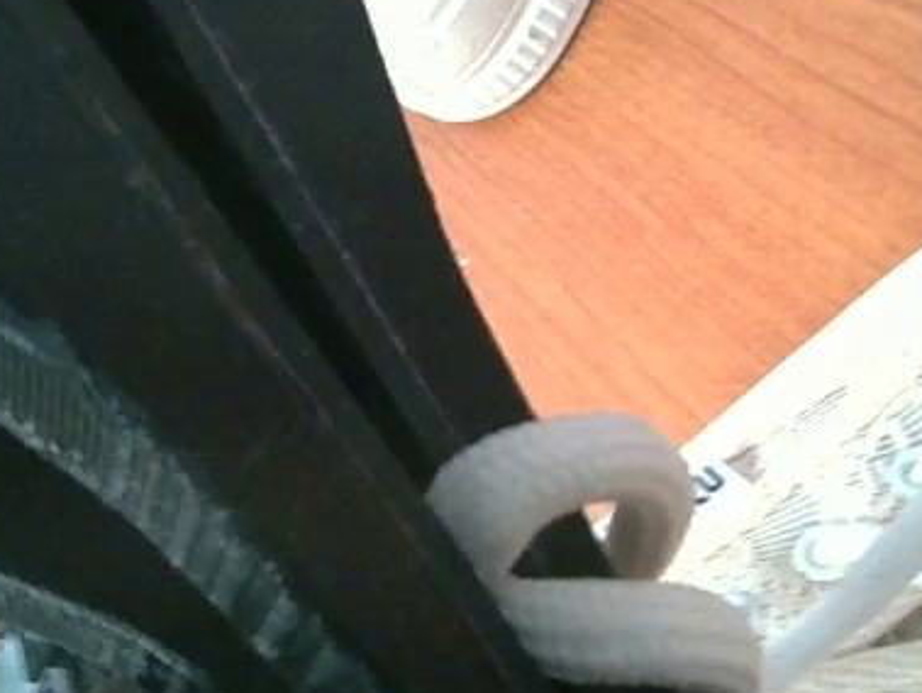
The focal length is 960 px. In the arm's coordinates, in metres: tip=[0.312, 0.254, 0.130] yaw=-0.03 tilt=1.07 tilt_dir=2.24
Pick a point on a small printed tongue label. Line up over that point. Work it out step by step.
Small printed tongue label: at (718, 481)
Spot straight below the gripper: (406, 654)
Gap right in the picture ≈ -0.004 m
Gap up in the picture ≈ 0.022 m
Picture right, in the arm's axes = (cos(yaw), sin(yaw)) = (cos(-0.03), sin(-0.03)) = (1.000, -0.030)
Picture up, in the arm's axes = (-sin(yaw), cos(yaw)) = (0.030, 1.000)
Move = gap right × picture right + gap up × picture up = -0.004 × (1.000, -0.030) + 0.022 × (0.030, 1.000) = (-0.003, 0.022) m
Goal = tip + move = (0.312, 0.254) + (-0.003, 0.022) = (0.309, 0.276) m
Length of the move = √((-0.003)² + 0.022²) = 0.022 m
Lined up already (within 0.02 m)? 0.022 ≥ 0.02, so no
